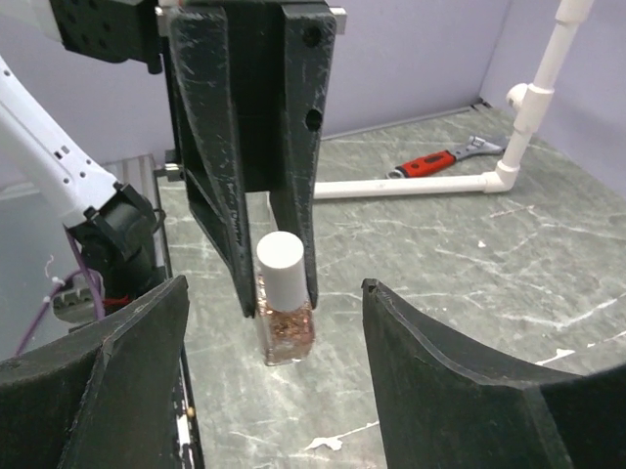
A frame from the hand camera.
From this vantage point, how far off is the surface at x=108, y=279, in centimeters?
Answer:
Approx. 50.3 cm.
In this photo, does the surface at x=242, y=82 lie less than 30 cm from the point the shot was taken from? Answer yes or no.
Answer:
Yes.
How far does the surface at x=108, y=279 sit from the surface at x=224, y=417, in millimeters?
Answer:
Approx. 217 mm.
